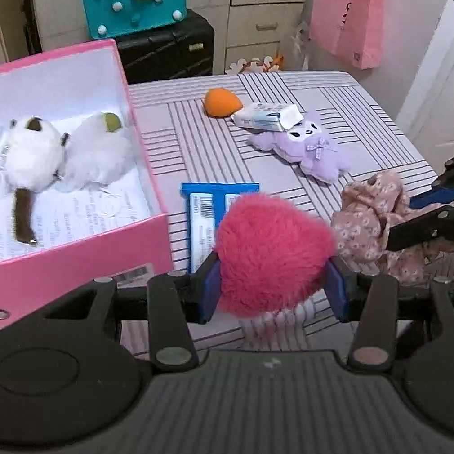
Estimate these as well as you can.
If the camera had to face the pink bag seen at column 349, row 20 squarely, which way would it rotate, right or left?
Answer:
right
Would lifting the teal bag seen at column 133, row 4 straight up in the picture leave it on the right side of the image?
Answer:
no
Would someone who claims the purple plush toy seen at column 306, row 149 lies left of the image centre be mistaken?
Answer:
yes
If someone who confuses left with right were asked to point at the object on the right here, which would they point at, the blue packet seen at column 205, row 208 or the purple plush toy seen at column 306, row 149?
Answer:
the blue packet
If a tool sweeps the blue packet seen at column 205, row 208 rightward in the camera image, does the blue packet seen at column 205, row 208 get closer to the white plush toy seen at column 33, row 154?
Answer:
no
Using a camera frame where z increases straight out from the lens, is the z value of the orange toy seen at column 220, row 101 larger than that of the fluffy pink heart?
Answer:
yes
